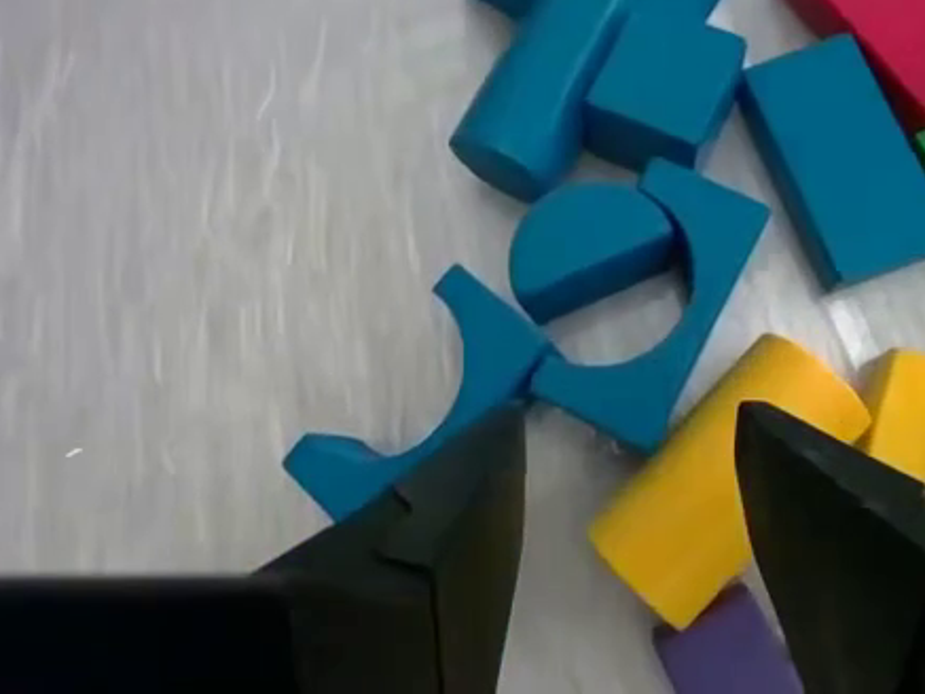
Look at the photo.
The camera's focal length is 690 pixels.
- If the blue arch at (487, 369) and the yellow bar at (703, 487) were swept rightward together in the camera's view, which of the blue arch at (487, 369) or the yellow bar at (703, 487) would be at the back, liable to be bumped from behind?
[a] the blue arch
[b] the yellow bar
- a
- If the yellow bar at (703, 487) were packed so it is in the same image column as the blue arch at (487, 369), would that mean pushing it left?
[a] yes
[b] no
- a
